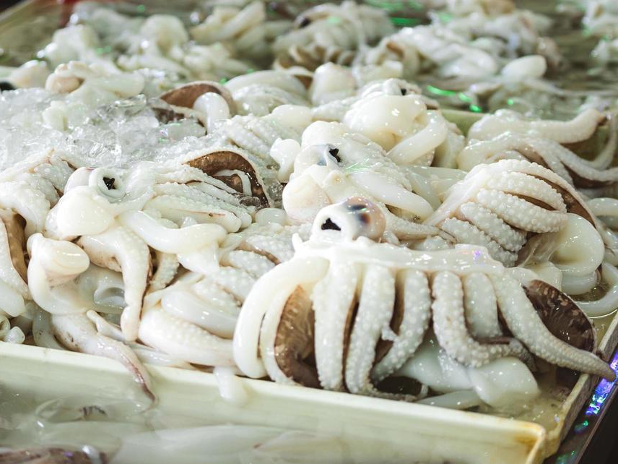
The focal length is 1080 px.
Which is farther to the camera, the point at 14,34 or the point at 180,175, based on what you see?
the point at 14,34

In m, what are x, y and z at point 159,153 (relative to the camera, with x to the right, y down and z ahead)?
(-0.31, -0.16, 2.26)

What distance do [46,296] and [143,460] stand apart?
1.33 feet

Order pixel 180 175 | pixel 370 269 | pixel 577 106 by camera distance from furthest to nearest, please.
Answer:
1. pixel 577 106
2. pixel 180 175
3. pixel 370 269

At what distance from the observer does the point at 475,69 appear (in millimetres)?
3138

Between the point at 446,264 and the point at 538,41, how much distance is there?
1720mm

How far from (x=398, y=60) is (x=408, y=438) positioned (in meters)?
1.71

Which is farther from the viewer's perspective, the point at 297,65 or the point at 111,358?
the point at 297,65

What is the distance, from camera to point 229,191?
2123 mm

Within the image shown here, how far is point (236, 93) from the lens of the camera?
2.66 m

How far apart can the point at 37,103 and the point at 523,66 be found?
136 centimetres

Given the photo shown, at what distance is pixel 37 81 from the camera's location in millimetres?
2817

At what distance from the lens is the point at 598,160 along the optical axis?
2.54m

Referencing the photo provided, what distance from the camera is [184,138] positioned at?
7.72 feet

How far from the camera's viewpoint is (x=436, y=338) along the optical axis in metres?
1.80

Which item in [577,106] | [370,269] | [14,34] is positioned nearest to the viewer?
[370,269]

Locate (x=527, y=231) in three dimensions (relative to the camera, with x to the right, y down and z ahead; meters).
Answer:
(0.42, 0.00, 2.07)

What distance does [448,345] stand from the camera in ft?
5.72

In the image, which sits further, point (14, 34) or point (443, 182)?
point (14, 34)

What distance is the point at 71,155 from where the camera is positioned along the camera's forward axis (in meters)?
2.14

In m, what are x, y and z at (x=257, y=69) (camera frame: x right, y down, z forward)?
(-0.16, -0.49, 3.29)

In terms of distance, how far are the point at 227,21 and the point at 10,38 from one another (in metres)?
0.71

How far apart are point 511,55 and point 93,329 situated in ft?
5.91
